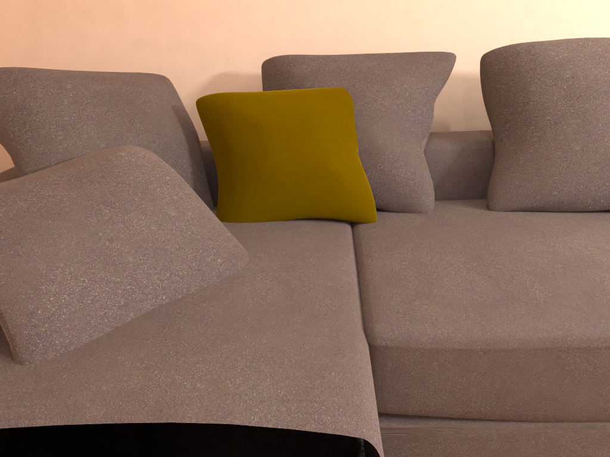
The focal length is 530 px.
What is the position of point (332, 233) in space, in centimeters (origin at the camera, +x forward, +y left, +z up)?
(172, -9, -2)

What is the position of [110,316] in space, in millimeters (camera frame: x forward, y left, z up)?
(1142, 421, -190)

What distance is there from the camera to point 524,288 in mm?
1273

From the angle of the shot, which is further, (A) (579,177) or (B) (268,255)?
(A) (579,177)

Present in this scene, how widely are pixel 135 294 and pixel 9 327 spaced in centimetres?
26

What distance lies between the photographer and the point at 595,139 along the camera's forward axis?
5.62ft

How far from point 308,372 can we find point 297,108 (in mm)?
1062

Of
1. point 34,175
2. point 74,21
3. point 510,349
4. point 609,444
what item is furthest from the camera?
point 74,21

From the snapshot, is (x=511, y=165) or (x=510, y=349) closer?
(x=510, y=349)

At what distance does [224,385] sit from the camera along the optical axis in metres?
0.96

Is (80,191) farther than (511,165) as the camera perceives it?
No

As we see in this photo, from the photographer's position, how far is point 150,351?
3.46 ft

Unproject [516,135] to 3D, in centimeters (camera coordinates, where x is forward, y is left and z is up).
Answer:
(184, -73, 32)

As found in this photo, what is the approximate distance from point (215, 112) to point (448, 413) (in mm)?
1215

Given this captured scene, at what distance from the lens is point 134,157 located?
4.74 feet

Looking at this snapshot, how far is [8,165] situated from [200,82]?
3.45 feet

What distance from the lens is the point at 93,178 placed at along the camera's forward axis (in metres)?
1.32

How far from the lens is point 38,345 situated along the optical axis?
41.1 inches

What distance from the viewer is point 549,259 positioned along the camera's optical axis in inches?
54.8

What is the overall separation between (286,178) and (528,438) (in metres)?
1.02

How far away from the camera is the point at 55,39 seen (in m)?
2.37

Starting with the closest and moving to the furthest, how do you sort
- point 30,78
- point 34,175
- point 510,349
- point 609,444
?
point 510,349, point 609,444, point 34,175, point 30,78

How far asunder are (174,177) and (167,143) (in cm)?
41
